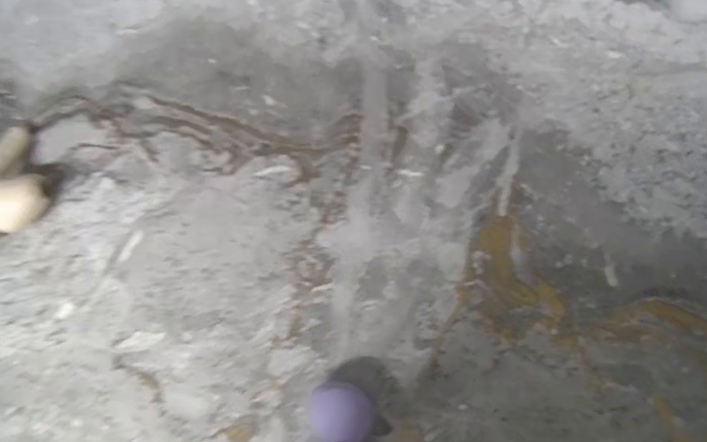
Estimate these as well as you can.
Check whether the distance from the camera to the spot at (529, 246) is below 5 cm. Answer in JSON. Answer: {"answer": false}
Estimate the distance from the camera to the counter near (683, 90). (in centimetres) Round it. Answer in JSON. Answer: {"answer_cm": 13}
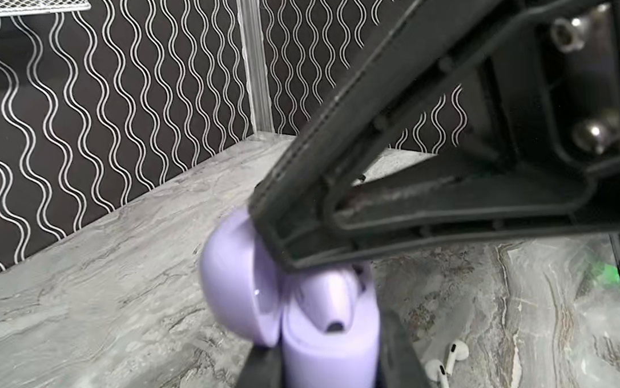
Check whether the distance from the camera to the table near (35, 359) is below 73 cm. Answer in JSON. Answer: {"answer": true}
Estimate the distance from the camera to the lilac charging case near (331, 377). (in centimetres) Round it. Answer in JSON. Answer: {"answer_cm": 8}
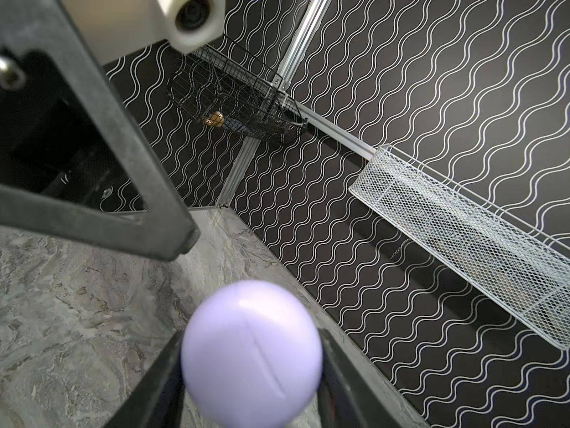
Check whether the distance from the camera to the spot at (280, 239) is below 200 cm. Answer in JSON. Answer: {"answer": true}
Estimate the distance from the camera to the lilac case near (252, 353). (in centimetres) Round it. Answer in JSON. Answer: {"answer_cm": 7}
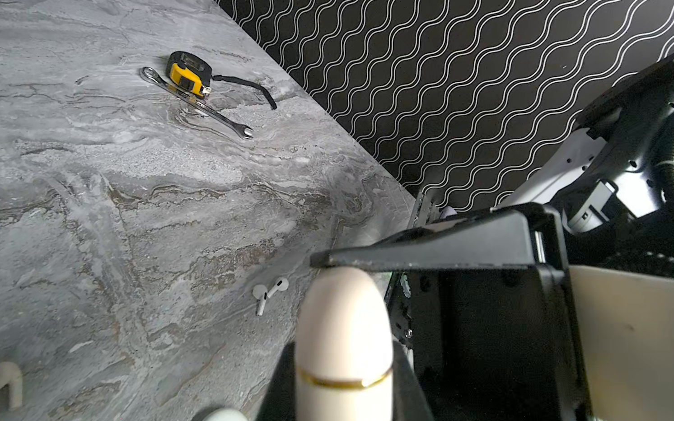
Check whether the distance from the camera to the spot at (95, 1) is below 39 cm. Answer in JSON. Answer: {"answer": false}
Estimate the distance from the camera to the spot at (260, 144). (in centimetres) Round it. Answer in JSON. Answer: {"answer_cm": 52}
